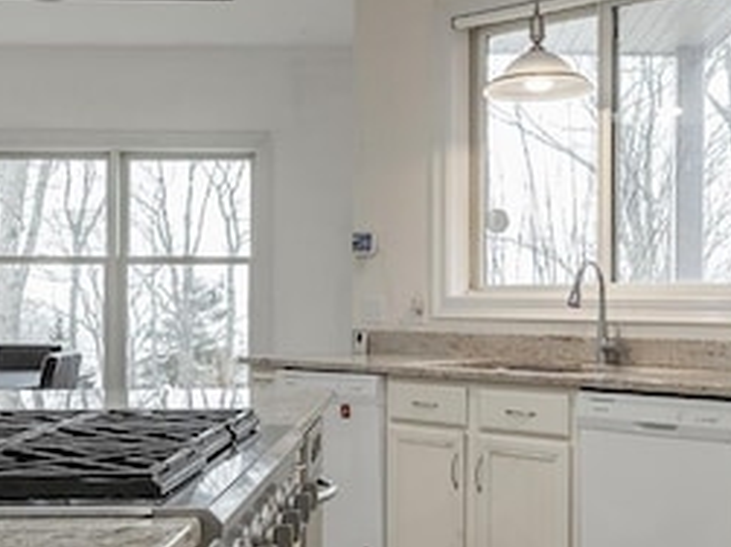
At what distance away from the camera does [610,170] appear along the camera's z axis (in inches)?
164

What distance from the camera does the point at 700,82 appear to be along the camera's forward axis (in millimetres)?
3895

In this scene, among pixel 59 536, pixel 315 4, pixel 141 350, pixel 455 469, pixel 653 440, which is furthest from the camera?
pixel 141 350

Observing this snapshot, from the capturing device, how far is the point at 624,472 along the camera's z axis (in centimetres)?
323

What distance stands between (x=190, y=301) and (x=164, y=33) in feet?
5.04

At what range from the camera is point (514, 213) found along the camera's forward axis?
4502mm

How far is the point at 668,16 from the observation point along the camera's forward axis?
13.1 ft

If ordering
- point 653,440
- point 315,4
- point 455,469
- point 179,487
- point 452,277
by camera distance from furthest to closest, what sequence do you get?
point 315,4 → point 452,277 → point 455,469 → point 653,440 → point 179,487

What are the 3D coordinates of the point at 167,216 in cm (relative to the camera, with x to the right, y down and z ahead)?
(-115, -33, 690)

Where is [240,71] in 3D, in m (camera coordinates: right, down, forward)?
(-0.71, -1.18, 6.81)

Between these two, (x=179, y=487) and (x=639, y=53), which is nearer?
(x=179, y=487)

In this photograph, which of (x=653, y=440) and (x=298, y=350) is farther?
(x=298, y=350)

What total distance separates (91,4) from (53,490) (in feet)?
15.7

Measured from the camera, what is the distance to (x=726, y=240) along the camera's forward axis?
12.4ft

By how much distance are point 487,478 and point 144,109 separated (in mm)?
3948

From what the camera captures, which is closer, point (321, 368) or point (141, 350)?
point (321, 368)

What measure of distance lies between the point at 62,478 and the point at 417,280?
341cm

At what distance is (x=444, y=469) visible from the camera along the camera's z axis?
380cm

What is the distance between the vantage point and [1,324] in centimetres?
691

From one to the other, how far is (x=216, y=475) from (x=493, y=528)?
2.26 m

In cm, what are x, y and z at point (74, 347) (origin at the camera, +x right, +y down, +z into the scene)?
(-168, 44, 688)

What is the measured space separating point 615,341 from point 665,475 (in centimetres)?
90

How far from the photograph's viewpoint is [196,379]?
20.4 ft
